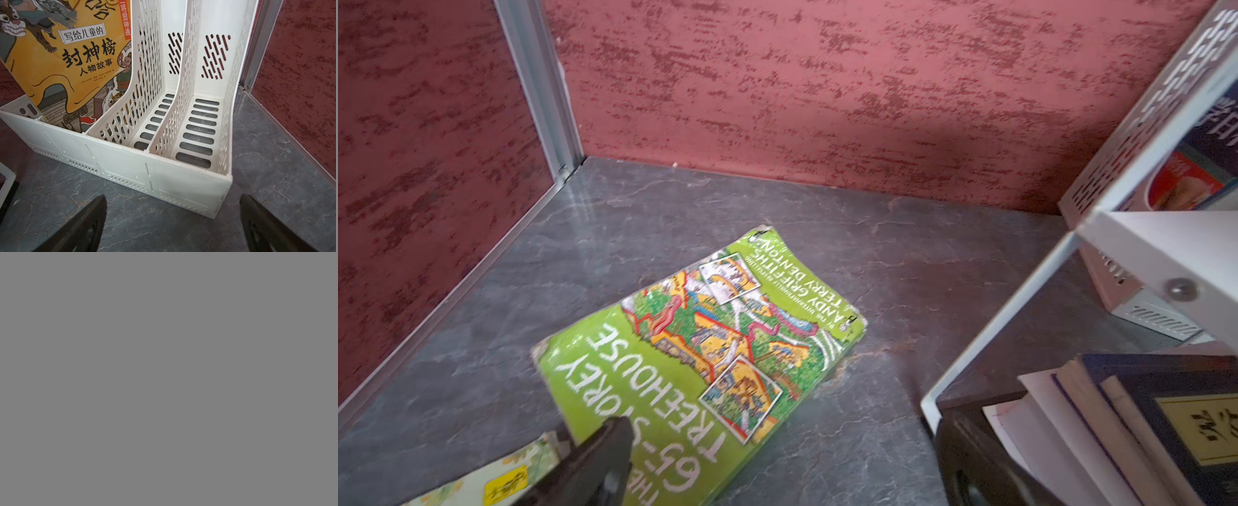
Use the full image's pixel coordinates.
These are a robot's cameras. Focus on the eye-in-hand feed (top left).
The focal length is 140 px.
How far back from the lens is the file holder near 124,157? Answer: 0.159 meters
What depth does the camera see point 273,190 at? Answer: 0.199 meters
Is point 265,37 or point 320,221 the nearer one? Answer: point 320,221
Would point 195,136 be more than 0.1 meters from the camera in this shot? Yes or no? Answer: yes
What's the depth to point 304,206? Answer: 0.183 meters
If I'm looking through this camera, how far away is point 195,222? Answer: 0.177 meters
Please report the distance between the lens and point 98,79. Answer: 0.220 meters
